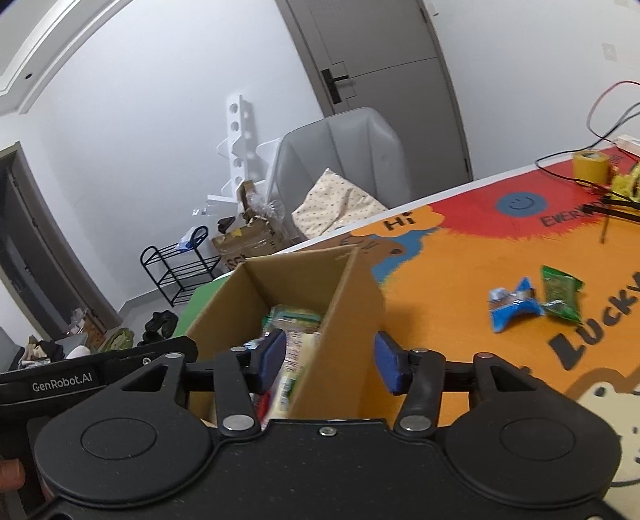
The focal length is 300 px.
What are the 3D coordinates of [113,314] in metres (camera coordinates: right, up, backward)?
(-1.992, -0.518, -2.390)

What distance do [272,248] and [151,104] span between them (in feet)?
4.451

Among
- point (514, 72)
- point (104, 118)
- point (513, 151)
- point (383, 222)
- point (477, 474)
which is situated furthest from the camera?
point (104, 118)

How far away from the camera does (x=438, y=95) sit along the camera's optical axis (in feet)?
5.557

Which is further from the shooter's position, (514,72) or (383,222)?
(514,72)

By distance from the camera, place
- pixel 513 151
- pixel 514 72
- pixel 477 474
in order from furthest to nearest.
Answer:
pixel 513 151 > pixel 514 72 > pixel 477 474

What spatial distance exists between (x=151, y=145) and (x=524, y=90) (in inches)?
89.48

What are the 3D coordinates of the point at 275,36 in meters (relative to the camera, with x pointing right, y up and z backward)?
(-0.285, 1.402, -1.510)

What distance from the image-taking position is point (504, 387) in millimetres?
73

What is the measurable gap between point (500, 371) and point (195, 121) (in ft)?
7.016

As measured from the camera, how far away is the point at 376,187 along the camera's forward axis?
1.086 meters

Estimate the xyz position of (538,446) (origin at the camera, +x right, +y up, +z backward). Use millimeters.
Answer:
(43, -37, -40)

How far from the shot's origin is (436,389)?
0.228 feet

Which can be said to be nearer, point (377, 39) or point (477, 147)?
point (377, 39)

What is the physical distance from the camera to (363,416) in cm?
25.2

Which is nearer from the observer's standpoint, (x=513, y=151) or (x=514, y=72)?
(x=514, y=72)

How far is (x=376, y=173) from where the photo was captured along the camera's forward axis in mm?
1055

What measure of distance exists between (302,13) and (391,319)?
6.391 ft

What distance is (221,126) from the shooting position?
1792 mm

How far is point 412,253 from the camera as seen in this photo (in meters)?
0.438

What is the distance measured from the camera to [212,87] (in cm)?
165.4

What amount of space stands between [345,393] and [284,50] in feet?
6.459

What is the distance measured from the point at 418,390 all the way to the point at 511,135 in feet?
5.316
